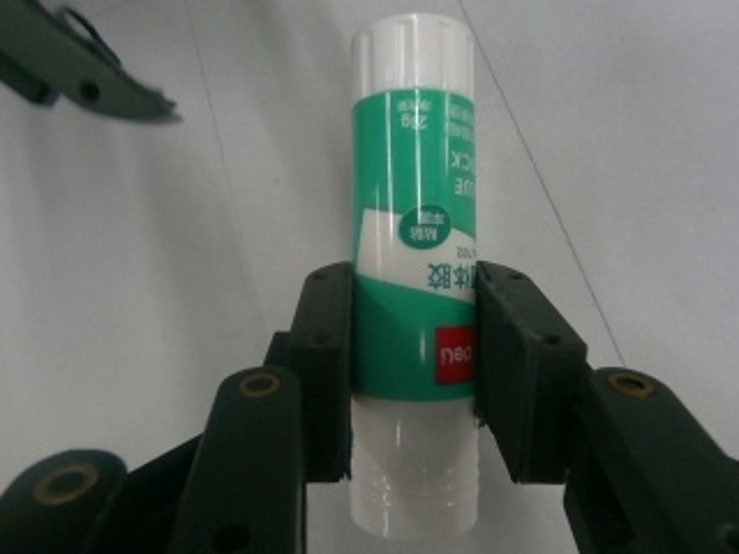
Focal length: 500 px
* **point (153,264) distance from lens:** 165 millimeters
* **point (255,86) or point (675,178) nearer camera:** Point (675,178)
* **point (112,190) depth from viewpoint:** 175 millimeters
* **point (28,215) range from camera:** 180 millimeters
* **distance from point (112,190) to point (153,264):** 34 millimeters
